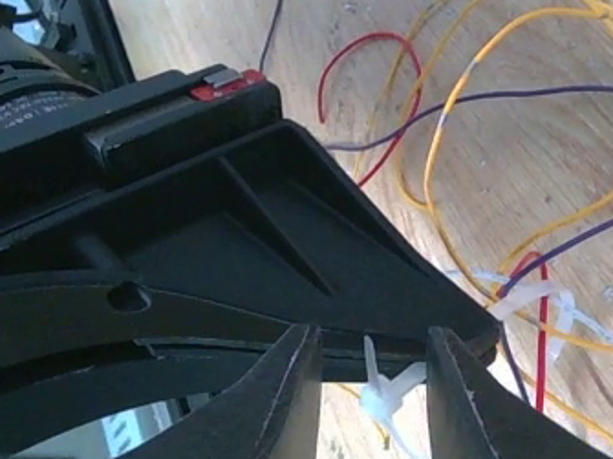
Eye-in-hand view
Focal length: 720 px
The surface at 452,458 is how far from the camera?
Roughly 0.085 meters.
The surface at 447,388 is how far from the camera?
Roughly 0.106 meters.
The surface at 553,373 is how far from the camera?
Roughly 0.232 meters.
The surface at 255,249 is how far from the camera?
Roughly 0.174 meters.
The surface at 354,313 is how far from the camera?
Roughly 0.159 meters.
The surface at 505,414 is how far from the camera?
Roughly 0.092 meters.
